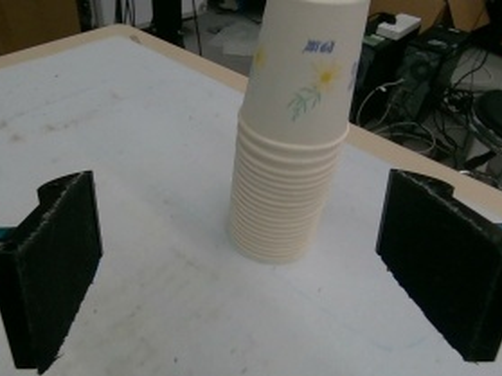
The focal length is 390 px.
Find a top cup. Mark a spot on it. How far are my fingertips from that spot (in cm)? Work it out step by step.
Where the fingertips would meet: at (239, 238), depth: about 11.2 cm
Top cup: at (297, 101), depth: about 21.8 cm
Forward = object depth - fingertip depth = 21.8 - 11.2 = 10.6 cm
Right of the fingertips: about 4.1 cm
Down from the fingertips: about -7.0 cm
Straight-line distance = sqrt(forward^2 + right^2 + down^2) = sqrt(10.6^2 + 4.1^2 + (-7.0)^2) = 13.3 cm
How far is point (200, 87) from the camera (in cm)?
52.1
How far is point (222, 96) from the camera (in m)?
0.51
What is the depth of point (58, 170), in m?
0.39
